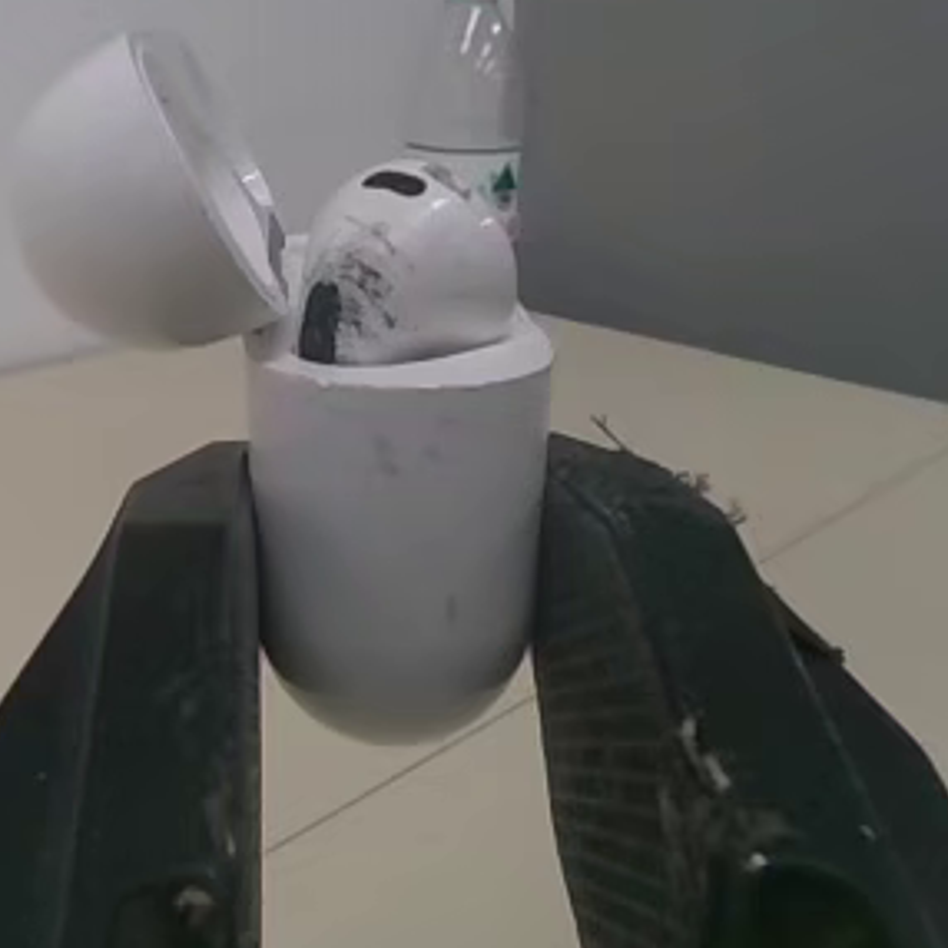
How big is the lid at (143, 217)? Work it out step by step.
Actual size ≈ 1.8 cm
Edges: (70, 71), (205, 341)
Apparent size = √((205 − 70)² + (341 − 71)²) = 302 px
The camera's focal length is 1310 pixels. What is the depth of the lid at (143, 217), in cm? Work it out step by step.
Distance = focal length × actual size ÷ apparent size = 1310 × 1.8 ÷ 302 = 7.8 cm
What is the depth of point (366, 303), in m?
0.081
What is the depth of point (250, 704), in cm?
6.9
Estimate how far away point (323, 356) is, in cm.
8.1
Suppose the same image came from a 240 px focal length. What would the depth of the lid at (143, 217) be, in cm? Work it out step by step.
Distance = focal length × actual size ÷ apparent size = 240 × 1.8 ÷ 302 = 1.4 cm
